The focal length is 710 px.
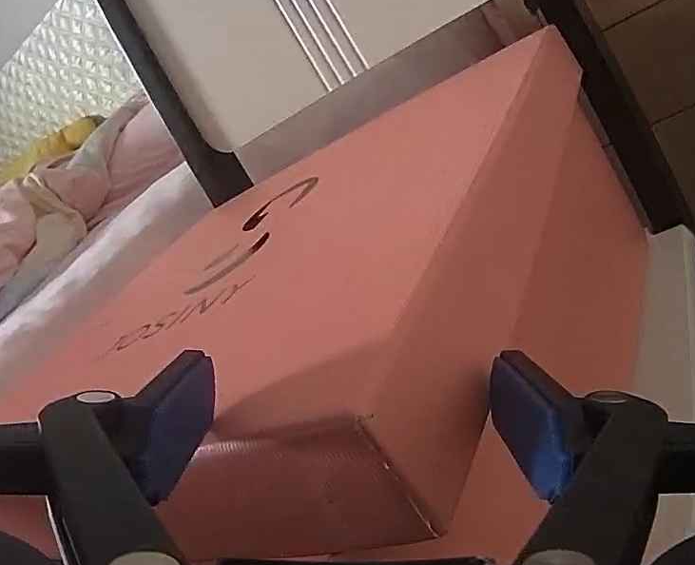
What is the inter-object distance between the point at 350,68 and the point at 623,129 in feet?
0.617

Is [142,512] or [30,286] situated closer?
[142,512]

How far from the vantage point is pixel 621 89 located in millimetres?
393

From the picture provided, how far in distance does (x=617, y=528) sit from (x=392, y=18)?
422 millimetres

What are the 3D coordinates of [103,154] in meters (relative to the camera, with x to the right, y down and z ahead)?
(-0.437, -0.220, 1.200)

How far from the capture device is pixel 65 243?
1.030 meters

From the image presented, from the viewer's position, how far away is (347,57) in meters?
0.467

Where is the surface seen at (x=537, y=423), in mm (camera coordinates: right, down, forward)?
(30, 23, 108)

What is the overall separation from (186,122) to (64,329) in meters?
0.194

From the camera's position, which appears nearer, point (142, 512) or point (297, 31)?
point (142, 512)

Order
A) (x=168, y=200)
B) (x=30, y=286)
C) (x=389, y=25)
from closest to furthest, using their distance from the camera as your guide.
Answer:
1. (x=389, y=25)
2. (x=168, y=200)
3. (x=30, y=286)

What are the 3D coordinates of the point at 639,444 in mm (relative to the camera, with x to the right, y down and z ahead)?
(36, 21, 83)

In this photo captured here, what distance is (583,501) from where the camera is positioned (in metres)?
0.071

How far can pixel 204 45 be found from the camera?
514 millimetres

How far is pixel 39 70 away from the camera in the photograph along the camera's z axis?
66.27 inches

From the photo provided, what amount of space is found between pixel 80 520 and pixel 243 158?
54.2 cm

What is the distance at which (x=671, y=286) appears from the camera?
1.216 ft

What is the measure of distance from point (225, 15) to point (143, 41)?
8.9 cm

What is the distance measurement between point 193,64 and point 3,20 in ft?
5.155

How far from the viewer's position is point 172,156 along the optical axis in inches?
43.78

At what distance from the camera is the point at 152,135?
3.748 feet

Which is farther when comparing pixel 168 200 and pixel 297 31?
pixel 168 200

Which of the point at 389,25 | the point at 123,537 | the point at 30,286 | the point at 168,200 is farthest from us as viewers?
the point at 30,286
